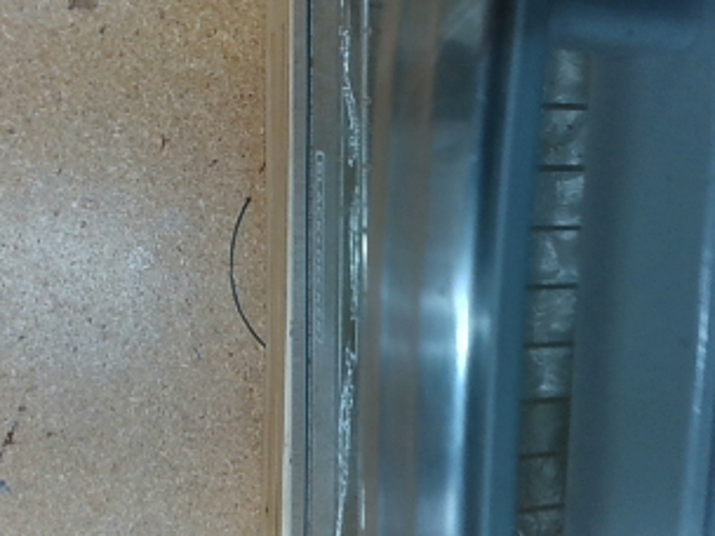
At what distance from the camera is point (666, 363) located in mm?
108

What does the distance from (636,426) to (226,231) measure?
0.239 m

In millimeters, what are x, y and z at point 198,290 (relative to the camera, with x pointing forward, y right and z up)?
(326, -71, -10)

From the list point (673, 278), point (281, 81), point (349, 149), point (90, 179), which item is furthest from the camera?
point (90, 179)

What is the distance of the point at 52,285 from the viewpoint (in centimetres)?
31.0

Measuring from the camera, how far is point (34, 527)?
0.327m

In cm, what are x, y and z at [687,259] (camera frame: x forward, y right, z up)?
(10.4, 4.8, 0.1)

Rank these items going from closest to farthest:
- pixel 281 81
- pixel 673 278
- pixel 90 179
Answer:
pixel 673 278 → pixel 281 81 → pixel 90 179

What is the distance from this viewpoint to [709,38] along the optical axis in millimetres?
98

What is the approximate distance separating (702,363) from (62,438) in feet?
0.948

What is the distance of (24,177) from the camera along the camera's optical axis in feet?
0.985

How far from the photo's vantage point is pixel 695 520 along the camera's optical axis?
10.8cm

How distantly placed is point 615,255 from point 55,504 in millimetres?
296

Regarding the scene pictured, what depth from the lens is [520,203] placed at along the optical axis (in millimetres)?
77

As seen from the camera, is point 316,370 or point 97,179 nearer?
point 316,370

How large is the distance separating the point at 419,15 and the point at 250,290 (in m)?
0.262

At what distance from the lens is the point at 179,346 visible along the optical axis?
0.329 meters

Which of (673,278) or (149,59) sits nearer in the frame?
(673,278)

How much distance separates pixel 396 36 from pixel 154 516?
0.310 metres

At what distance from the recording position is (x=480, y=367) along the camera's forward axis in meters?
0.080

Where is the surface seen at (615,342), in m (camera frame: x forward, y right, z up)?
(0.114, 0.041, -0.012)

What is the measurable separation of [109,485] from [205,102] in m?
0.177

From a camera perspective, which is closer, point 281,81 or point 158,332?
point 281,81
